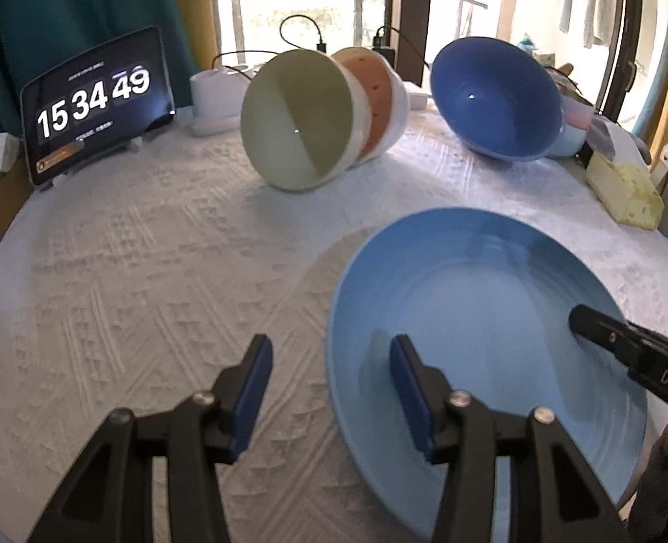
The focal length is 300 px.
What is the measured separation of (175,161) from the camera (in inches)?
11.00

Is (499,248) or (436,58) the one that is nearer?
(499,248)

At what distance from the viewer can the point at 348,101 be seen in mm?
174

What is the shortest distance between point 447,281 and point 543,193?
206 millimetres

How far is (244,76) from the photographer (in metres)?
0.309

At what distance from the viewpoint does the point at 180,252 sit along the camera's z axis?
19.4 cm

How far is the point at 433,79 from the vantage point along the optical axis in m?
0.250

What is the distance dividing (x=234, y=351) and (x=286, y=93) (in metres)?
0.226

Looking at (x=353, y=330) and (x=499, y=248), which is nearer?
(x=353, y=330)

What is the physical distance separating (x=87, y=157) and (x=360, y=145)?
14.45 inches

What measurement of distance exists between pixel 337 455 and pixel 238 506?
54mm

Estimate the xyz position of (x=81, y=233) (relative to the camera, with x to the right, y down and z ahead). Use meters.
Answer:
(-0.245, -0.037, 0.207)

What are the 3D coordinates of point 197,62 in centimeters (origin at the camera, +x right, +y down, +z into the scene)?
(-20.4, -31.5, 32.7)

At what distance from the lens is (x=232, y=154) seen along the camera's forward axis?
0.933 feet

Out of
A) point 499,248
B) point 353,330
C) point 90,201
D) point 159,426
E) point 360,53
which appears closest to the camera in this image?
point 159,426

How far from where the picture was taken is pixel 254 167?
0.243m

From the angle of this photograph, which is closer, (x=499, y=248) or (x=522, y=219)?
(x=499, y=248)

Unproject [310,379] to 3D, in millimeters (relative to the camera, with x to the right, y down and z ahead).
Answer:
(-12, 55, 142)

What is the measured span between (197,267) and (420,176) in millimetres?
209

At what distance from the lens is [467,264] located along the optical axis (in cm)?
17.3

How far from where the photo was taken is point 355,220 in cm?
21.8

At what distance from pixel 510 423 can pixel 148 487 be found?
105 mm

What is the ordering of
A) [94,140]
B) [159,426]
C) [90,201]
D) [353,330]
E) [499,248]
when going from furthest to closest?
1. [94,140]
2. [90,201]
3. [499,248]
4. [353,330]
5. [159,426]
